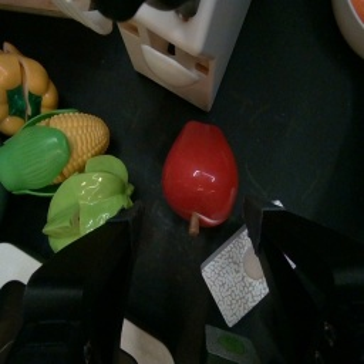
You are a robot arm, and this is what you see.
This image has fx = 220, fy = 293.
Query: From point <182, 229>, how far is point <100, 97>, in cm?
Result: 12 cm
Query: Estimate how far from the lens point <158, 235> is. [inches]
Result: 8 in
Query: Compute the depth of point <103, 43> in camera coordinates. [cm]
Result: 22 cm
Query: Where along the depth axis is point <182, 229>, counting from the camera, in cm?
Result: 19 cm
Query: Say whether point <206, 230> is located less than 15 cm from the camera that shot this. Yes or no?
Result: no
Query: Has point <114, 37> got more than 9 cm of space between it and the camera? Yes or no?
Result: yes
